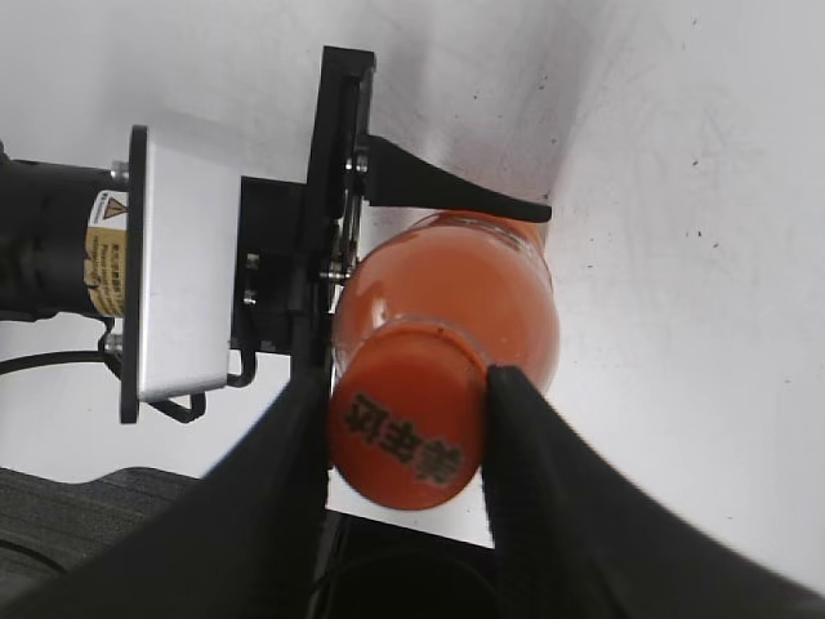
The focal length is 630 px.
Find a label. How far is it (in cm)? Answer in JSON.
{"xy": [105, 267], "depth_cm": 21.1}
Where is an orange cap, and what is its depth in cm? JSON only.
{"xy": [407, 399], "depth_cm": 10.9}
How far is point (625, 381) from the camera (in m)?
0.338
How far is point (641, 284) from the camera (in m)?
0.329
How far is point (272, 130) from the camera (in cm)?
35.3
